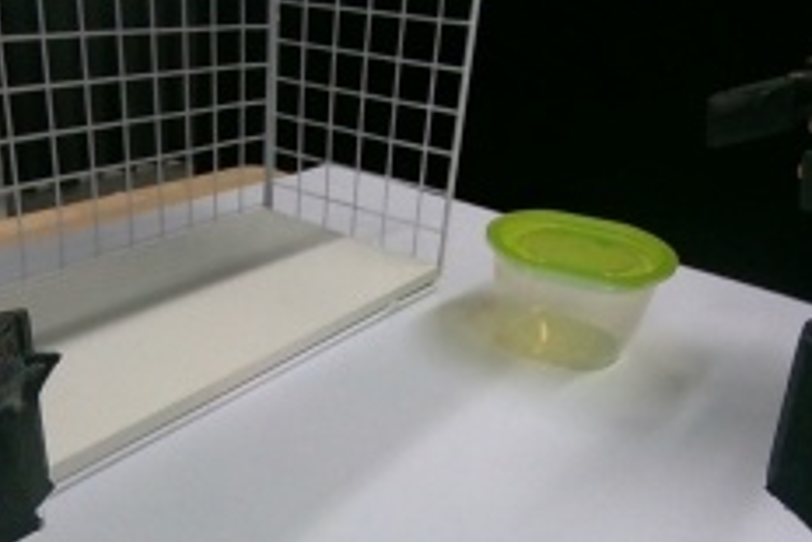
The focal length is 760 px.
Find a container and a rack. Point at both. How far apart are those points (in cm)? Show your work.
Container: pixel (561, 267), depth ≈ 37.6 cm
Rack: pixel (71, 117), depth ≈ 53.7 cm
Offset across the image ≈ 32.1 cm
Depth offset = 53.7 − 37.6 = 16.1 cm
Straight-line distance = √(offset across the image² + depth offset²) = √(32.1² + 16.1²) = 35.9 cm
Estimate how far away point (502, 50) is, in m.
0.724
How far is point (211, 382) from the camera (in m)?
0.350
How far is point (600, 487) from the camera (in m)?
0.323
